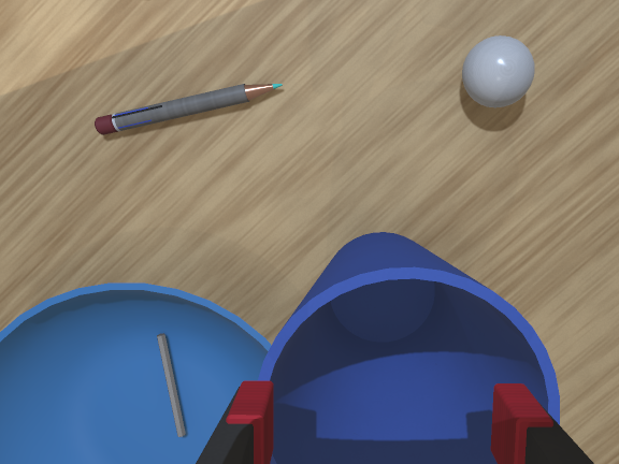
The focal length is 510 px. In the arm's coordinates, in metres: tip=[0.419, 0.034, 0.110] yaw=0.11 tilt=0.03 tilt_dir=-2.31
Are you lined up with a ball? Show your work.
Ball: at (498, 71)
Where the gripper would land: (366, 267)
Offset right in the image ≈ 0.049 m
Offset up in the image ≈ 0.087 m
Image right, in the arm's axes = (cos(yaw), sin(yaw)) = (cos(0.11), sin(0.11)) = (0.994, 0.110)
Image up, in the arm's axes = (-sin(yaw), cos(yaw)) = (-0.110, 0.994)
Move = offset right × image right + offset up × image up = 0.049 × (0.994, 0.110) + 0.087 × (-0.110, 0.994) = (0.039, 0.092) m
New position = tip + move = (0.419, 0.034) + (0.039, 0.092) = (0.458, 0.126) m
Distance to move = √(0.039² + 0.092²) = 0.100 m
Lined up (within 0.02 m)? 0.100 ≥ 0.02, so no
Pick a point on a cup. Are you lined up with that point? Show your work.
Cup: at (398, 361)
Where the gripper would land: (366, 267)
Offset right in the image ≈ 0.014 m
Offset up in the image ≈ -0.037 m
Image right, in the arm's axes = (cos(yaw), sin(yaw)) = (cos(0.11), sin(0.11)) = (0.994, 0.110)
Image up, in the arm's axes = (-sin(yaw), cos(yaw)) = (-0.110, 0.994)
Move = offset right × image right + offset up × image up = 0.014 × (0.994, 0.110) + (-0.037) × (-0.110, 0.994) = (0.018, -0.035) m
New position = tip + move = (0.419, 0.034) + (0.018, -0.035) = (0.437, -0.001) m
Distance to move = √(0.018² + (-0.035)²) = 0.039 m
Lined up (within 0.02 m)? 0.039 ≥ 0.02, so no
